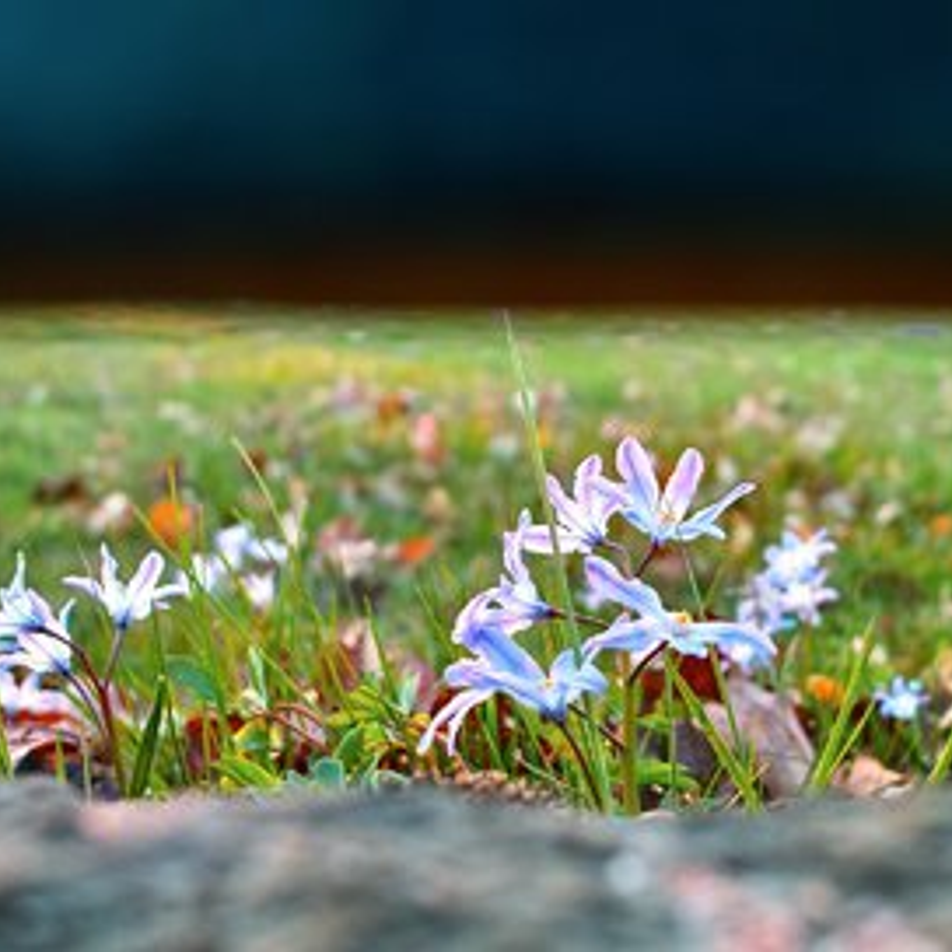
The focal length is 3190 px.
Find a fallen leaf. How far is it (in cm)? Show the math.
Position in the image: (768, 736)
Edge pixels: (729, 680), (803, 789)
Apparent size = sqrt((803 - 729)^2 + (789 - 680)^2) = 132 px
Real size: about 3.1 cm
Distance from the camera = focal length * real size / apparent size = 3190 * 3.1 / 132 = 74.9 cm
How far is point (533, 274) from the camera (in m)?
0.461
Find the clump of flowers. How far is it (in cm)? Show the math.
Position in the image: (596, 593)
Edge pixels: (418, 747), (754, 488)
Apparent size = sqrt((754 - 418)^2 + (747 - 488)^2) = 424 px
Real size: about 8.0 cm
Distance from the camera = focal length * real size / apparent size = 3190 * 8.0 / 424 = 60.2 cm
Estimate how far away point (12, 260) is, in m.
0.463
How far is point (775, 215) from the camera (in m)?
0.457
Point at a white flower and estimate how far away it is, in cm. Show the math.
Position in the image: (127, 593)
Edge pixels: (64, 582), (187, 593)
Apparent size = sqrt((187 - 64)^2 + (593 - 582)^2) = 123 px
Real size: about 2.7 cm
Distance from the camera = focal length * real size / apparent size = 3190 * 2.7 / 123 = 70.0 cm
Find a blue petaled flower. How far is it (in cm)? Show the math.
Position in the image: (666, 621)
Edge pixels: (589, 589), (771, 656)
Apparent size = sqrt((771 - 589)^2 + (656 - 589)^2) = 194 px
Real size: about 3.6 cm
Distance from the camera = focal length * real size / apparent size = 3190 * 3.6 / 194 = 59.2 cm
